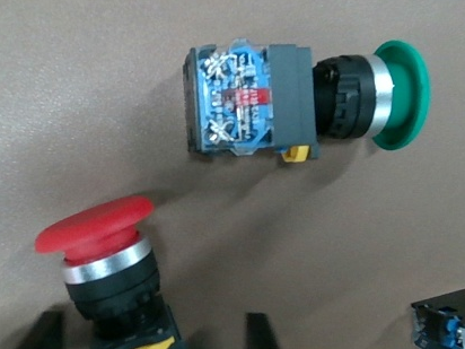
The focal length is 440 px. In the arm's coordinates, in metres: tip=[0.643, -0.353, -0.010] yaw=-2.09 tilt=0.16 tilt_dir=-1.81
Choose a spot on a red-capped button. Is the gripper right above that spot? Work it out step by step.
Red-capped button: pixel (99, 232)
Spot straight below the gripper: (154, 331)
Gap right in the picture ~ -0.018 m
Gap up in the picture ~ 0.045 m
Picture right, in the arm's axes = (cos(yaw), sin(yaw)) = (cos(-2.09), sin(-2.09)) = (-0.496, -0.868)
Picture up, in the arm's axes = (-sin(yaw), cos(yaw)) = (0.868, -0.496)
Move = gap right * picture right + gap up * picture up = -0.018 * (-0.496, -0.868) + 0.045 * (0.868, -0.496) = (0.048, -0.007) m
Goal = tip + move = (0.643, -0.353) + (0.048, -0.007) = (0.691, -0.360) m
Distance to move = sqrt(0.048**2 + (-0.007)**2) = 0.049 m
Lined up (within 0.02 m)? 0.049 >= 0.02, so no
